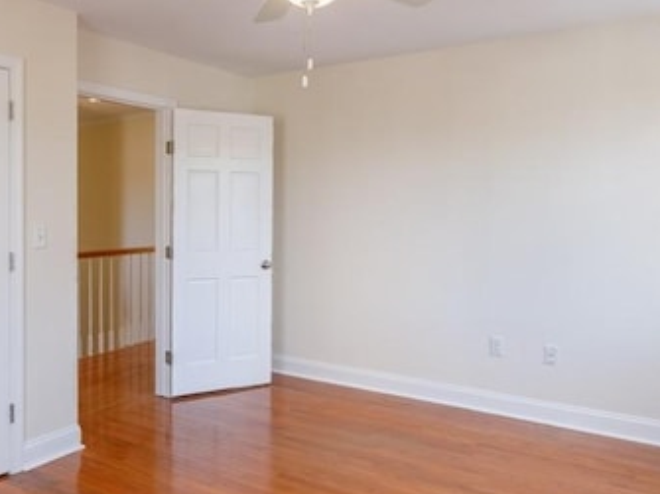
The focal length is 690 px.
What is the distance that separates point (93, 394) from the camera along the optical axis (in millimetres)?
4780

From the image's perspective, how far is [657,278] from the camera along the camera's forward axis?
429cm

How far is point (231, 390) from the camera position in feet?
16.7

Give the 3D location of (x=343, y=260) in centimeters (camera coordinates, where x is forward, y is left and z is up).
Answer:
(541, -9, -11)

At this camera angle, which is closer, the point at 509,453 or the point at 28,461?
the point at 28,461

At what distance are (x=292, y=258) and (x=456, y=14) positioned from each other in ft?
7.48

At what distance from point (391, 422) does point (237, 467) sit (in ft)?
4.23

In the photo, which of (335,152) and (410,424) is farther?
(335,152)

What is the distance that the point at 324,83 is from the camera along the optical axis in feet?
17.9

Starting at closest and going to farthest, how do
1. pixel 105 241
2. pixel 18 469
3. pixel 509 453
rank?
pixel 18 469 < pixel 509 453 < pixel 105 241

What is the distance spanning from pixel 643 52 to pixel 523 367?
76.9 inches

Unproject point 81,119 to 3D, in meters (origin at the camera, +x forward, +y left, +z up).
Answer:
(7.99, 2.94, 1.52)

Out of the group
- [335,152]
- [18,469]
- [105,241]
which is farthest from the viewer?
[105,241]

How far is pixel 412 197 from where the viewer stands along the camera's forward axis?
202 inches

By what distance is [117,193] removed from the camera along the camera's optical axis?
26.5 feet

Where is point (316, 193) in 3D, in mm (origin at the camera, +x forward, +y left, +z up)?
(5543, 128, 407)

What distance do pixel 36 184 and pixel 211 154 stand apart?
1790mm

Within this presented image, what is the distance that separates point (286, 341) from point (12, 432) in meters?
2.76

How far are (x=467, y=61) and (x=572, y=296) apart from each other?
5.43ft

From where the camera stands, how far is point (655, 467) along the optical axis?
3900 mm

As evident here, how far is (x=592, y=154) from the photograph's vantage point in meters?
4.50

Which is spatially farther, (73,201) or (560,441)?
(560,441)

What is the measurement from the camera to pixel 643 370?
14.2ft
